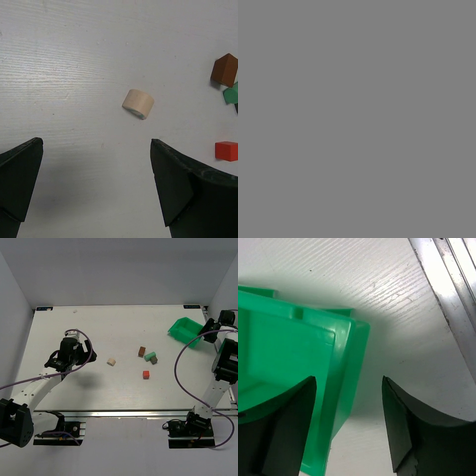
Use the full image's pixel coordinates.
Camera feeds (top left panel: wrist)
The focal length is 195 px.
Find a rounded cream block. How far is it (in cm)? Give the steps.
Pixel: (138, 103)
Edge pixels: (126, 96), (151, 109)
Size in pixels = sqrt((151 - 126)**2 + (109 - 96)**2) = 28 px
Physical size ~ 4.0 cm
Distance from the camera = focal length * physical size / size in pixels = 195 * 4.0 / 28 = 27.9 cm
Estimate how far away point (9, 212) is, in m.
0.10
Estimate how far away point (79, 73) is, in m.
0.26
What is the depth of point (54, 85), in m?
0.25
